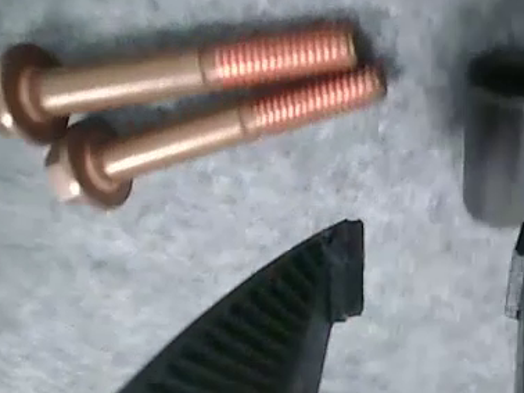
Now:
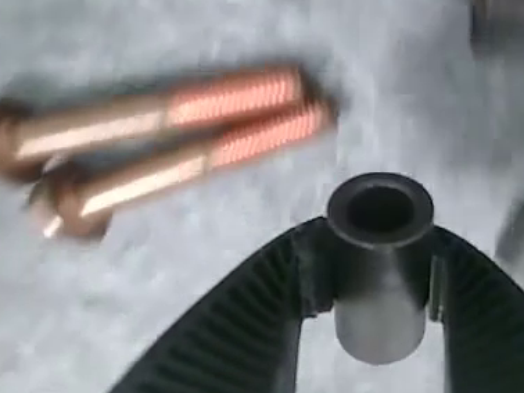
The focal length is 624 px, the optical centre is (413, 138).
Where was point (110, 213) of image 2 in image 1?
[131, 176]
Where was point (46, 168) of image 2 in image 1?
[70, 124]
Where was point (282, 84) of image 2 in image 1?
[332, 45]
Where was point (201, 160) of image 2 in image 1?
[237, 123]
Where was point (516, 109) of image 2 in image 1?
out of view
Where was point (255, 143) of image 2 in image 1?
[298, 106]
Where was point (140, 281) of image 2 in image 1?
[156, 248]
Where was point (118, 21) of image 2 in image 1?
out of view
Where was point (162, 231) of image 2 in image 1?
[185, 196]
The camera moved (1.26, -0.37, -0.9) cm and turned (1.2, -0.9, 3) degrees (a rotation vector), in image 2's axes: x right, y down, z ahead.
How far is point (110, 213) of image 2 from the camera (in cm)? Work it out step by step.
Match in image 1: (131, 176)
Lens distortion: small
With the camera's turn undone = (131, 176) rotated by (-1.2, 0.9, -3) degrees = (145, 203)
Shift in x = 145 − 110 = 35 px
Pixels from centre = 145 − 413 = -268 px
Depth = (focal length × move right − pixels from centre × move ahead) ÷ shift = (624 × 1.26 − (-268) × (-0.9)) ÷ 35 = (786.24 − 241.2) ÷ 35 = 545.04 ÷ 35 = 15.6 cm
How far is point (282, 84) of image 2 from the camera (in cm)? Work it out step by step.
Match in image 1: (332, 45)
Lens distortion: small
With the camera's turn undone = (332, 45) rotated by (-1.2, 0.9, -3) degrees = (338, 63)
Shift in x = 338 − 282 = 56 px
Pixels from centre = 338 − 413 = -75 px
Depth = (focal length × move right − pixels from centre × move ahead) ÷ shift = (624 × 1.26 − (-75) × (-0.9)) ÷ 56 = (786.24 − 67.5) ÷ 56 = 718.74 ÷ 56 = 12.8 cm
